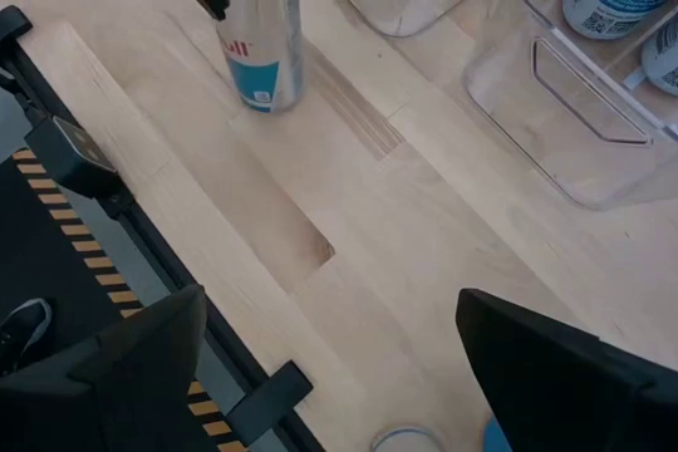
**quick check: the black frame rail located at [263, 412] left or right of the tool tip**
The black frame rail located at [263, 412]? left.

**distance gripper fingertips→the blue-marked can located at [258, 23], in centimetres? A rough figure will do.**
Something like 17cm.

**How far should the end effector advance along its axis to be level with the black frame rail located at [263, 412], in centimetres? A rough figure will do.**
11cm.

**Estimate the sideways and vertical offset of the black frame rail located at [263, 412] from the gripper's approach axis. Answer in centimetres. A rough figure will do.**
The gripper should go 3cm left and 15cm down.

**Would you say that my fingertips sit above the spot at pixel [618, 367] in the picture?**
Yes.

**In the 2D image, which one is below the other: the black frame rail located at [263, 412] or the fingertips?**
The black frame rail located at [263, 412] appears below the fingertips in the 2D image.

